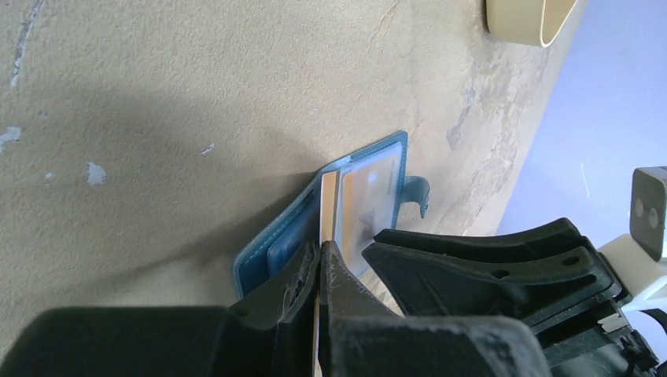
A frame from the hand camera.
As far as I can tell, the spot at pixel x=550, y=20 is 272 mm from the camera.
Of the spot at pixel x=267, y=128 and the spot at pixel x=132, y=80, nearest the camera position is the spot at pixel x=132, y=80.
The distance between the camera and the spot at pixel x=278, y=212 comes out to 168 mm.
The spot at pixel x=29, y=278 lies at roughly 98 mm from the camera.
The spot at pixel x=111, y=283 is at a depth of 117 mm.
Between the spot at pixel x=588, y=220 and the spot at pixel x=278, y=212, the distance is 580 mm.
